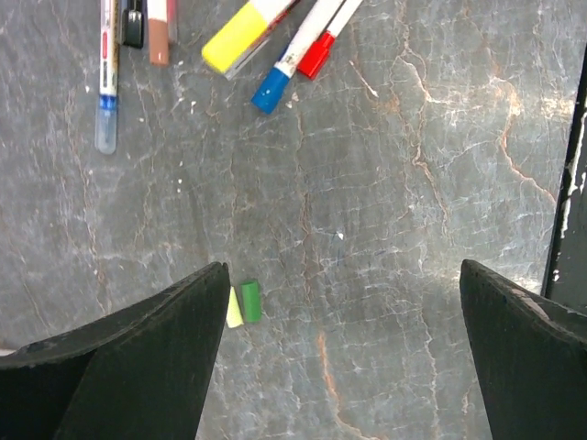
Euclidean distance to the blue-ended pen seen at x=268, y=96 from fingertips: 18.4 cm
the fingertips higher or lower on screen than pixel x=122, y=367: higher
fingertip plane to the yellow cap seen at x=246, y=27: 9.1 cm
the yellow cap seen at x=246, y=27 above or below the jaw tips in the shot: above
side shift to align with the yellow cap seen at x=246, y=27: 4.1 cm left
